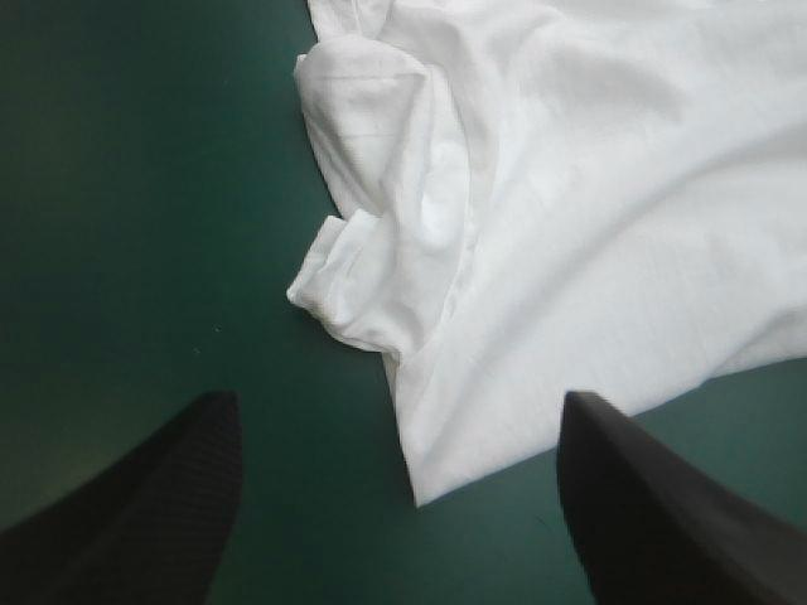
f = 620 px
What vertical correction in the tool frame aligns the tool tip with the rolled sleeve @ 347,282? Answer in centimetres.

The gripper should go 3.3 cm down.

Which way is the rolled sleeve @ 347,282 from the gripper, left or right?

I'd say left.

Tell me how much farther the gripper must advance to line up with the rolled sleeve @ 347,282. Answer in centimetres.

Around 16.2 cm to go.

